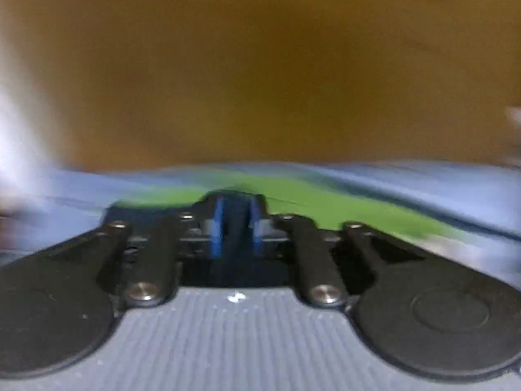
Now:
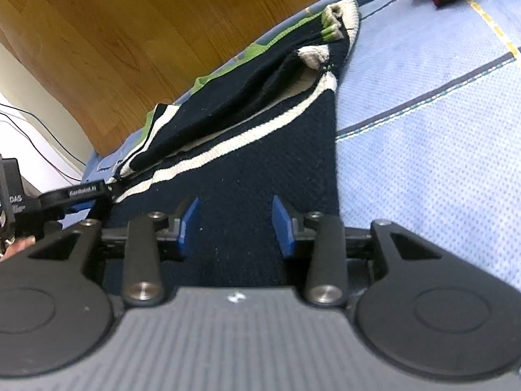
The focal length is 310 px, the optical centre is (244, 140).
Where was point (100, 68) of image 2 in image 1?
[76, 79]
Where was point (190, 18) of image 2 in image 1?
[209, 82]
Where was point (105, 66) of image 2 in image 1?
[83, 80]
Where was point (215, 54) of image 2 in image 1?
[224, 131]
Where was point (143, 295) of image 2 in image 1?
on the gripper
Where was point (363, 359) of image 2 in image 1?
on the gripper
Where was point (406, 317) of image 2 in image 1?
on the gripper
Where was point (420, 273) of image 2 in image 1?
on the gripper
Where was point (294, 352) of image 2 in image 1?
on the gripper
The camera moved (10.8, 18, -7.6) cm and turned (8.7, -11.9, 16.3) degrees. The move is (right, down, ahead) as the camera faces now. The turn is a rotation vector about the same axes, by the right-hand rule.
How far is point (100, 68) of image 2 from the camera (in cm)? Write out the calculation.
Match in image 1: (76, 79)
Lens distortion: too large to triangulate
Depth by eye ≈ 55.3 cm
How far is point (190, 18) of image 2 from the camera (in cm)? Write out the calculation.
Match in image 1: (209, 82)
Lens distortion: too large to triangulate
Depth by eye ≈ 45.4 cm
